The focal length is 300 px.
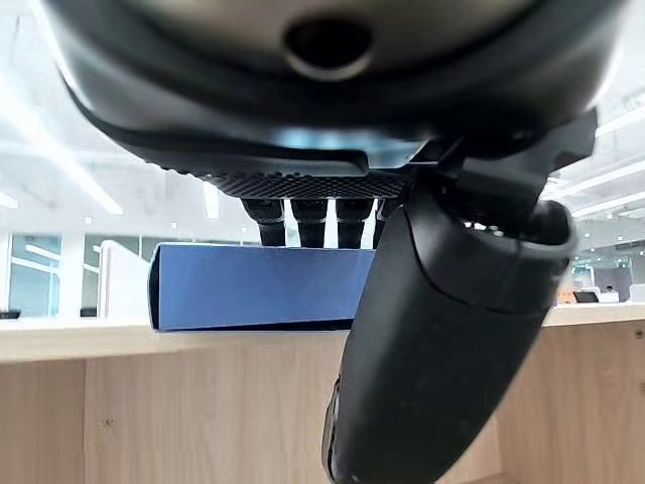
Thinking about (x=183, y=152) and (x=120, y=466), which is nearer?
(x=183, y=152)

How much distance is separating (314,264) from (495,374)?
0.247 feet

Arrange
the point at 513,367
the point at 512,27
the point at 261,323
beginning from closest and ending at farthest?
the point at 512,27
the point at 513,367
the point at 261,323

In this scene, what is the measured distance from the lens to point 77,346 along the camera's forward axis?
129 mm

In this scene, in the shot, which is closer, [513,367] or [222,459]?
[513,367]

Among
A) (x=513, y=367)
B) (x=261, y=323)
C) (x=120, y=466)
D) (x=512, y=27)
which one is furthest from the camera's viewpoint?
(x=120, y=466)

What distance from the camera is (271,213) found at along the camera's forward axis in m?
0.131

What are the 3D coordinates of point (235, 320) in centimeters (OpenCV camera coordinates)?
(-3.5, 2.3, 10.6)

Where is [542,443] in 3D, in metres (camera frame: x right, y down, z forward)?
(0.296, 0.270, 0.437)

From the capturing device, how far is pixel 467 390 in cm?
6.7

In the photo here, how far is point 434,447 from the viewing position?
0.074 meters

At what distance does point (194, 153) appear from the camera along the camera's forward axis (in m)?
0.062

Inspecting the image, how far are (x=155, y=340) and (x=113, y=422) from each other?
1.016 ft

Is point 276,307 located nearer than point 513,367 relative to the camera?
No

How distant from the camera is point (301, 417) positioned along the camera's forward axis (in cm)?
40.6

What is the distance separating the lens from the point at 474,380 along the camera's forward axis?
0.065 meters

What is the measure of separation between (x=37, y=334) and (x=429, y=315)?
160 mm

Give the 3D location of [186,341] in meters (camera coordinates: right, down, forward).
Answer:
(-0.054, 0.031, 0.110)

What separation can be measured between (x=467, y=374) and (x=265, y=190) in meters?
0.077

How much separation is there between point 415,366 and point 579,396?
0.479 m

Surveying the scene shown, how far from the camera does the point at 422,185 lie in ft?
0.206

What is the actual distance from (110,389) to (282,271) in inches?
13.29

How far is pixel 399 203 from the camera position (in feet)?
0.296
